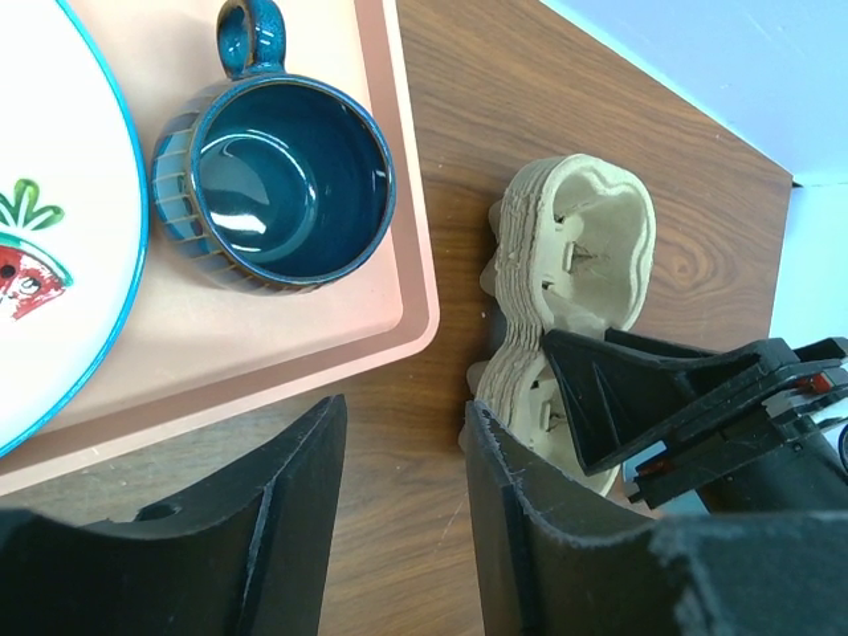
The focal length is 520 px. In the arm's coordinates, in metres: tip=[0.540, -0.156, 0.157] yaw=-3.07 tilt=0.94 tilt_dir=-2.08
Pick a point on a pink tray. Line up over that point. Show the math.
Pink tray: pixel (204, 354)
Going straight down, the gripper lands at: (258, 352)
Offset right in the picture ≈ -0.024 m
Offset up in the picture ≈ 0.002 m
Picture right, in the arm's axes = (cos(yaw), sin(yaw)) = (cos(-3.07), sin(-3.07)) = (-0.997, -0.072)
Picture up, in the arm's axes = (-sin(yaw), cos(yaw)) = (0.072, -0.997)
Move = offset right × picture right + offset up × picture up = -0.024 × (-0.997, -0.072) + 0.002 × (0.072, -0.997) = (0.024, 0.000) m
Goal = tip + move = (0.540, -0.156) + (0.024, 0.000) = (0.564, -0.156) m
Length of the move = √(0.024² + 0.000²) = 0.024 m
Lined up to begin with (within 0.02 m)? 0.024 ≥ 0.02, so no
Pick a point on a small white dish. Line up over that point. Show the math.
Small white dish: pixel (72, 166)
Going straight down, the gripper lands at: (258, 352)
Offset right in the picture ≈ -0.071 m
Offset up in the picture ≈ 0.076 m
Picture right, in the arm's axes = (cos(yaw), sin(yaw)) = (cos(-3.07), sin(-3.07)) = (-0.997, -0.072)
Picture up, in the arm's axes = (-sin(yaw), cos(yaw)) = (0.072, -0.997)
Move = offset right × picture right + offset up × picture up = -0.071 × (-0.997, -0.072) + 0.076 × (0.072, -0.997) = (0.076, -0.071) m
Goal = tip + move = (0.540, -0.156) + (0.076, -0.071) = (0.616, -0.227) m
Length of the move = √(0.076² + (-0.071)²) = 0.104 m
Lined up to begin with (within 0.02 m)? 0.104 ≥ 0.02, so no
